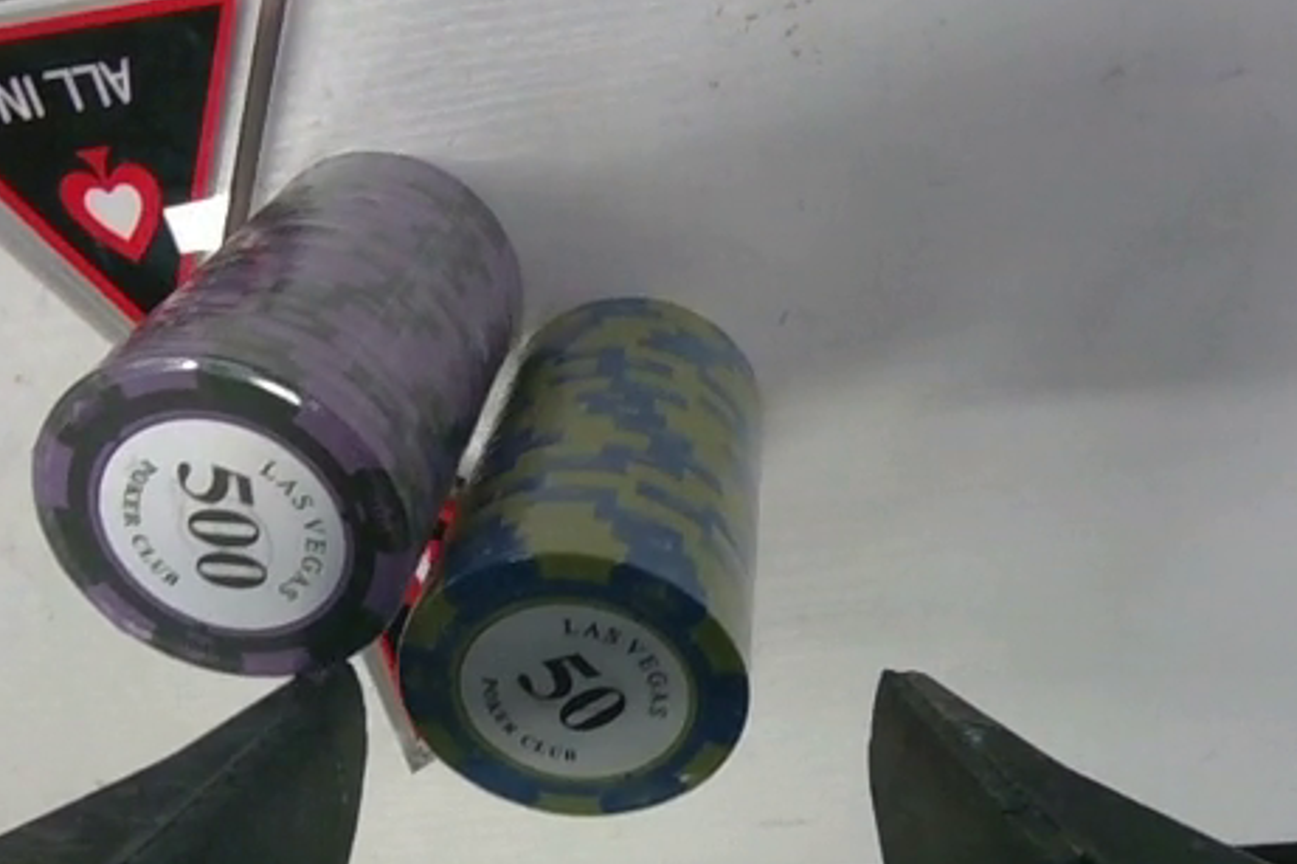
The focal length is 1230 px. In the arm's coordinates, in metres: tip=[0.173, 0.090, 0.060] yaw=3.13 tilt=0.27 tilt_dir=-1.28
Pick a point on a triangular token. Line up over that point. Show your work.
Triangular token: pixel (54, 77)
Where the gripper would land: (613, 687)
Error right in the picture ≈ -0.080 m
Error up in the picture ≈ 0.058 m
Picture right, in the arm's axes = (cos(yaw), sin(yaw)) = (cos(3.13), sin(3.13)) = (-1.000, 0.012)
Picture up, in the arm's axes = (-sin(yaw), cos(yaw)) = (-0.012, -1.000)
Move = error right * picture right + error up * picture up = -0.080 * (-1.000, 0.012) + 0.058 * (-0.012, -1.000) = (0.079, -0.059) m
Goal = tip + move = (0.173, 0.090) + (0.079, -0.059) = (0.252, 0.031) m
Distance to move = sqrt(0.079^2 + (-0.059)^2) = 0.099 m
Lined up already (within 0.02 m)? 0.099 >= 0.02, so no
